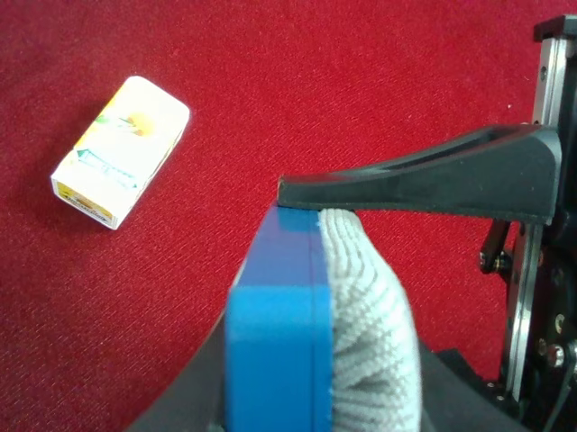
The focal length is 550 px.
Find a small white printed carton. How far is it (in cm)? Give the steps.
Location: (123, 148)
Edges: (79, 210), (163, 89)
Apparent size = sqrt((163 - 79)^2 + (210 - 89)^2) = 147 px
Actual size ≈ 8.6 cm
Distance = focal length * actual size / apparent size = 550 * 8.6 / 147 = 32.2 cm
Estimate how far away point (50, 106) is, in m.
0.344
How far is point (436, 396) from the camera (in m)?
0.081
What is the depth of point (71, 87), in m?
0.351
